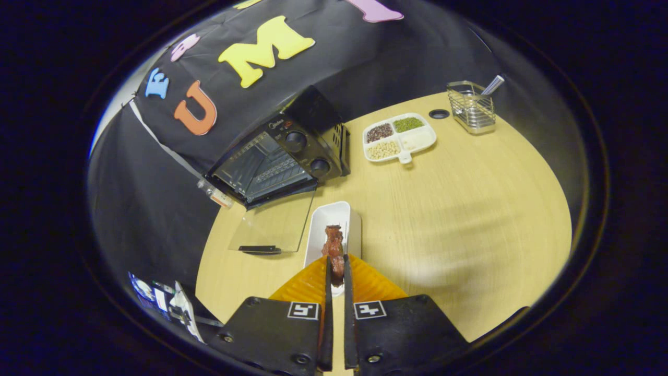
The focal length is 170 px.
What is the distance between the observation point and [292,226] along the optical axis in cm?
36.0

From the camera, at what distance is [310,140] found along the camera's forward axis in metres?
0.267

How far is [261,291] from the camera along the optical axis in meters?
0.289

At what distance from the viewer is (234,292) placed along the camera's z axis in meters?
0.331

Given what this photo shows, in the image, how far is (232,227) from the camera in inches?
20.83

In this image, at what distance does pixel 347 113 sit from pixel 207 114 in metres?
0.693

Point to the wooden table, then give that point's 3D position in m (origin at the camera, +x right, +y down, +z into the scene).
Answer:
(470, 219), at (0.191, 0.048, 0.184)

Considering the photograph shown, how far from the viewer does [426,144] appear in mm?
286

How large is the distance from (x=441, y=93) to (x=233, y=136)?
0.930 meters

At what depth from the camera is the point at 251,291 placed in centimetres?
30.3

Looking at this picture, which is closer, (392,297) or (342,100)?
(392,297)

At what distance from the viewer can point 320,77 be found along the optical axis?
46.9cm

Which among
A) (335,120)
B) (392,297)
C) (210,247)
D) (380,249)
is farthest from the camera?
(210,247)

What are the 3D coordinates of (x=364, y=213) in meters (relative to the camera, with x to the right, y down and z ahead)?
(0.044, 0.048, 0.291)

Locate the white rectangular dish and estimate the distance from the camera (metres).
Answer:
(326, 221), 0.279 metres

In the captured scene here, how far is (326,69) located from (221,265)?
89.8 cm

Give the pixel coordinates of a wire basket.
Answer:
(473, 107)

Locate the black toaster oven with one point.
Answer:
[284,151]

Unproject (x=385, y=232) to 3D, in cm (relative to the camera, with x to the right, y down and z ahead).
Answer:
(7.3, 7.6, 24.9)

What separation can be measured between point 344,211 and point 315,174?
105 millimetres

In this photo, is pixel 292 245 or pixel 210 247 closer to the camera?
pixel 292 245
